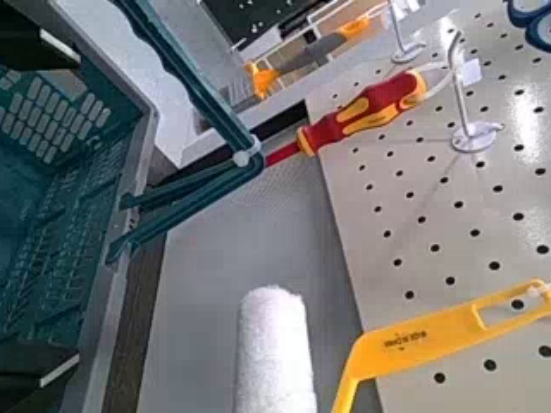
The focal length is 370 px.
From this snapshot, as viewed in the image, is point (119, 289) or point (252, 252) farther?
point (252, 252)

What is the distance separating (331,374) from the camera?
29.3 cm

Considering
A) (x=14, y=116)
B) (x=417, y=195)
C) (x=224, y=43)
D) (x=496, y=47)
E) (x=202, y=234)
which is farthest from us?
(x=224, y=43)

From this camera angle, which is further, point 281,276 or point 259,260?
point 259,260

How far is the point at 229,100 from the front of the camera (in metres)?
0.454

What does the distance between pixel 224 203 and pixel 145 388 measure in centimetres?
24.3

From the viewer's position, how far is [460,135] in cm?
32.8

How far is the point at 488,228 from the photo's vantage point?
267 millimetres

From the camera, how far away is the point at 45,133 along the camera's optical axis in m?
0.361

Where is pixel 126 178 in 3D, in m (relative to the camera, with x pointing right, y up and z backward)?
(-0.122, 0.023, -0.302)

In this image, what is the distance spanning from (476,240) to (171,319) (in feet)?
1.078

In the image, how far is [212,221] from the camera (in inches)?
19.85

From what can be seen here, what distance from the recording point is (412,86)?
0.875 feet

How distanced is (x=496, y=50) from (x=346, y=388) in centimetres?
35.5

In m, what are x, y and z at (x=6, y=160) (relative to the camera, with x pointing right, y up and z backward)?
(-0.264, 0.045, -0.354)

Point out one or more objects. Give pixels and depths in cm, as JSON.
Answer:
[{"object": "screwdriver", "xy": [353, 117], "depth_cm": 28.4}, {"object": "roller", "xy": [276, 353], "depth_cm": 19.2}]

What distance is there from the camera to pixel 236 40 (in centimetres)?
466.7

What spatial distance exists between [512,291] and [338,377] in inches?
6.41
